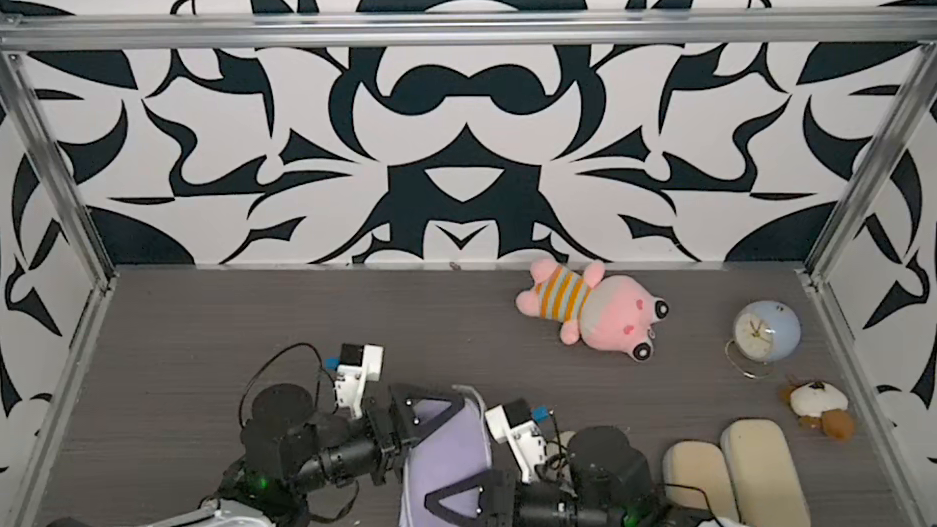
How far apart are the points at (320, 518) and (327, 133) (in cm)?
57.7
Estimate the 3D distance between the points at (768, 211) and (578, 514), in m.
0.727
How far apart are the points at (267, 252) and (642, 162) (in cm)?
60.6
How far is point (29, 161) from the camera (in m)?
1.072
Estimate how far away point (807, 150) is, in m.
1.116
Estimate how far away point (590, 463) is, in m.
0.663
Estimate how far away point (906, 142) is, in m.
1.059
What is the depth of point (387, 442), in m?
0.733
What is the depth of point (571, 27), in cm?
95.5
